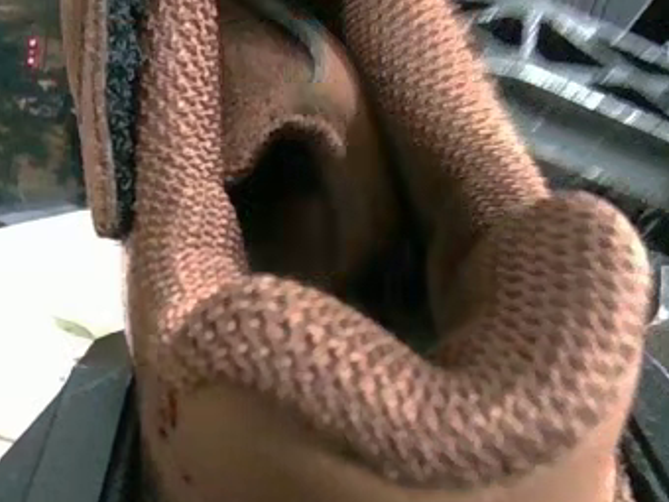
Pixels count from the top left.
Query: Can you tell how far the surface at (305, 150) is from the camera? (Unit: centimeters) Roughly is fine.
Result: I'd estimate 7 centimeters.
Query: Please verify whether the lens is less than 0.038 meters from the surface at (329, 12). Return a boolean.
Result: false
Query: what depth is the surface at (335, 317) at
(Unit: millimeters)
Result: Close to 56 millimeters.
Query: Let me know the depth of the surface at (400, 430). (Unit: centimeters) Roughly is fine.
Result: It's roughly 5 centimeters from the lens.
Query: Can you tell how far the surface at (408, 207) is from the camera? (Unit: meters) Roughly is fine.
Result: I'd estimate 0.07 meters.
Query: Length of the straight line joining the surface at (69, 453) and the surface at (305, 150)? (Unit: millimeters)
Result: Best guess: 35 millimeters.
